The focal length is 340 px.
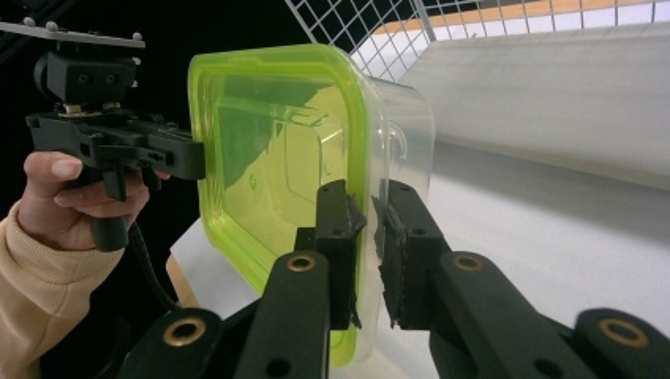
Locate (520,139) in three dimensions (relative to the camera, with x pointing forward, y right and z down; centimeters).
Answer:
(29.1, 15.8, -4.2)

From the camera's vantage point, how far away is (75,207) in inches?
10.20

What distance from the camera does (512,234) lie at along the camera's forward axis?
257 mm

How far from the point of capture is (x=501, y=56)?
0.368 m

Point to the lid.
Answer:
[277,142]

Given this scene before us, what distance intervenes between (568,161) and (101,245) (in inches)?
14.95

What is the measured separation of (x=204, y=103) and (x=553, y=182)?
0.265 meters

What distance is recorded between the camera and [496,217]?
0.893 feet

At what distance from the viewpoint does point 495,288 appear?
0.061 meters

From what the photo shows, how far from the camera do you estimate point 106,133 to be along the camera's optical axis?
22.3 cm

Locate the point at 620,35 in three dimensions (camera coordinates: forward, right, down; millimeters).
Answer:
(298, 249, -134)

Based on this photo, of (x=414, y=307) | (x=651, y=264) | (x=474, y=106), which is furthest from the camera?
(x=474, y=106)

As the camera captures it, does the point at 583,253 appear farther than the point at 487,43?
No

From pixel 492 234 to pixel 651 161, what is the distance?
10.9 centimetres

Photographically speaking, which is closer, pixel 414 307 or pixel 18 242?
pixel 414 307

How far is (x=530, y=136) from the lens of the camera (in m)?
0.287

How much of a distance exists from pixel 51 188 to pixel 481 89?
15.17 inches

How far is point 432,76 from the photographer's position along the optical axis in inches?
16.33

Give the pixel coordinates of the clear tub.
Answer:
(400,142)
